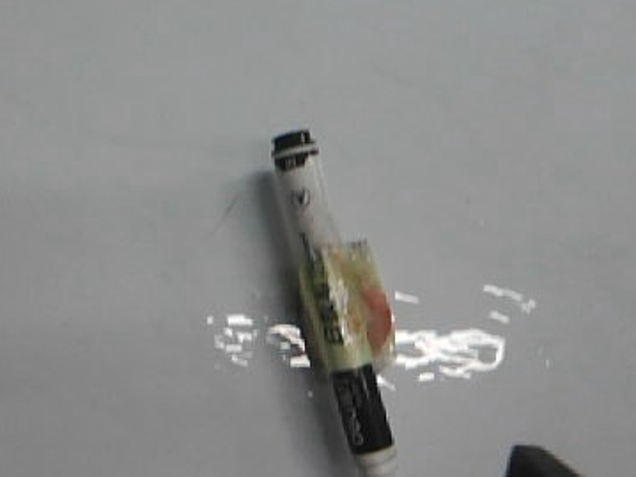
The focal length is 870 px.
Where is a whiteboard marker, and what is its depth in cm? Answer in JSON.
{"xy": [342, 337], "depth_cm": 27.9}
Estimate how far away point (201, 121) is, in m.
0.30
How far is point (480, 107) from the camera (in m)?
0.31
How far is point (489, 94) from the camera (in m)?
0.31
